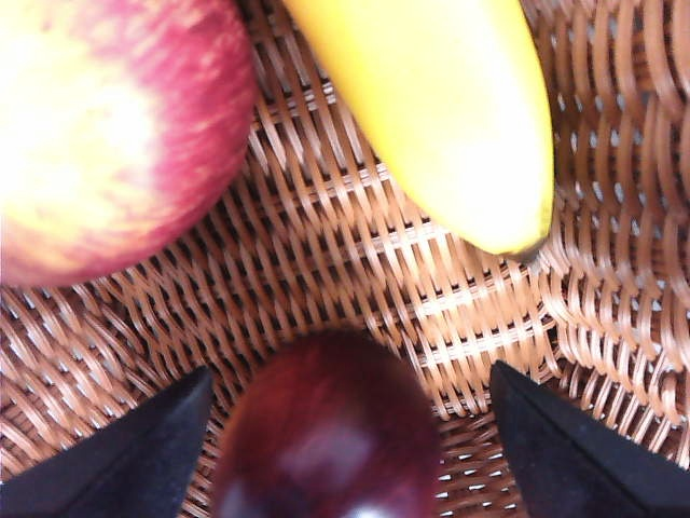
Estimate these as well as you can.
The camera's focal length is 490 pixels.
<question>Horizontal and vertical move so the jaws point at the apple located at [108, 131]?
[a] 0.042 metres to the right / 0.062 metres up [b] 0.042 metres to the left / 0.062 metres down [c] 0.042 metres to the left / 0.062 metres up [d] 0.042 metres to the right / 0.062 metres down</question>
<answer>c</answer>
